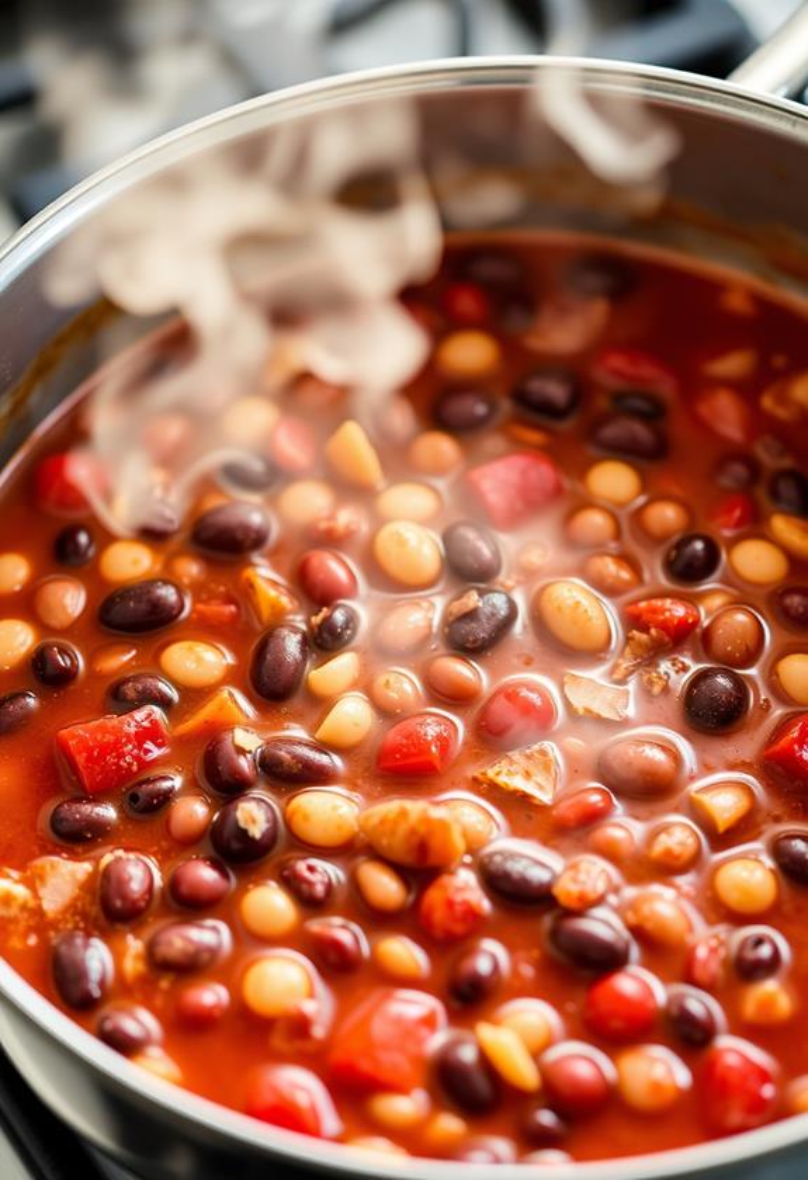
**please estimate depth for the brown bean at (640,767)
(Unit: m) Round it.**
0.33 m or so.

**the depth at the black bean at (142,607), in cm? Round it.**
That's 35 cm.

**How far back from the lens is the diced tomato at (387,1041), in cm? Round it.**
That's 31 cm.

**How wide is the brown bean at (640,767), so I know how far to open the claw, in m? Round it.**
Somewhere near 0.01 m.

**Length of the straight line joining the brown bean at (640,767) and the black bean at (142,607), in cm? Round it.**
8 cm or so.

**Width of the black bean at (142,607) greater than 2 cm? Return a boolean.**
False

